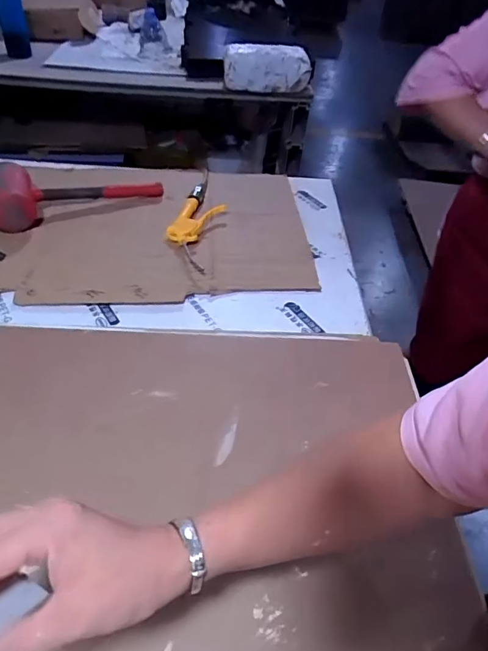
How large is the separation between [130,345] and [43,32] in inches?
64.90

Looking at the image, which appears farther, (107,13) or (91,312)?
(107,13)

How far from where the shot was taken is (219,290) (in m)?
0.716

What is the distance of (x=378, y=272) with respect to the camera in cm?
250.8

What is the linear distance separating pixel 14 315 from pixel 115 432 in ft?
0.916

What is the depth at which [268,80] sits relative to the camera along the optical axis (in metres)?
1.450

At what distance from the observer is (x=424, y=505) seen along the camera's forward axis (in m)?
0.345

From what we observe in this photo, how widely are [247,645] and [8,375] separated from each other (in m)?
0.382

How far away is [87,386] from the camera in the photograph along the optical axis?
53.6 centimetres

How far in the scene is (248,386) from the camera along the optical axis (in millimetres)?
561

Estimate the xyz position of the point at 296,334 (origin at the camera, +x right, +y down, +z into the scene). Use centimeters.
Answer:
(7.7, 1.3, 65.3)

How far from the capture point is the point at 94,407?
20.37 inches

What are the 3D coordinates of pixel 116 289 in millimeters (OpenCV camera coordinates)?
(-197, -55, 695)

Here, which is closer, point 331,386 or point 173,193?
point 331,386

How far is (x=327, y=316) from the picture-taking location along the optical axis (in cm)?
69.0

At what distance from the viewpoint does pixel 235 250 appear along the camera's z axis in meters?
0.804

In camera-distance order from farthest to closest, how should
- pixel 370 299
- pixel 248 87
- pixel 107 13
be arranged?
pixel 370 299
pixel 107 13
pixel 248 87

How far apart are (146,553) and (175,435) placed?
233mm

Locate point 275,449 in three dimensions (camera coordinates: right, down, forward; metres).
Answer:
(0.036, 0.141, 0.513)

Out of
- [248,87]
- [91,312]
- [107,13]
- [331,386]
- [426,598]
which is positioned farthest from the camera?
[107,13]

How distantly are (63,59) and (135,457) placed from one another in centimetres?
148.8

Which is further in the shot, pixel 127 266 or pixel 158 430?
pixel 127 266

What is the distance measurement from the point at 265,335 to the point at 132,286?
9.06 inches
